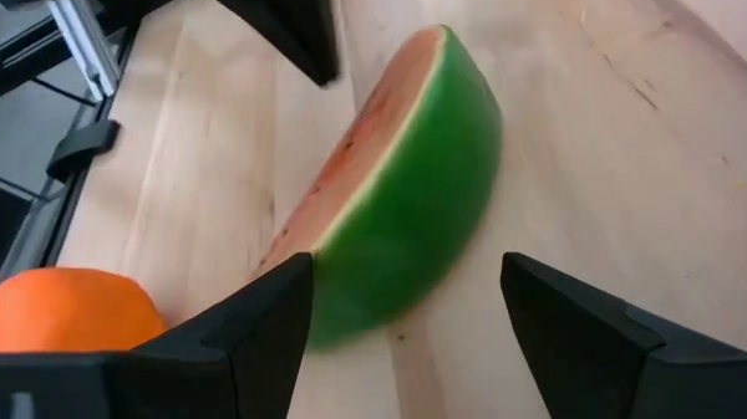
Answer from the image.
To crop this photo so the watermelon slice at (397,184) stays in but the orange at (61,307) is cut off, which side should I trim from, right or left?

left

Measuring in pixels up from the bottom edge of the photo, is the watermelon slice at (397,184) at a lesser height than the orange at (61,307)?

no

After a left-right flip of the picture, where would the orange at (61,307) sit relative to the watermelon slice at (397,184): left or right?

right

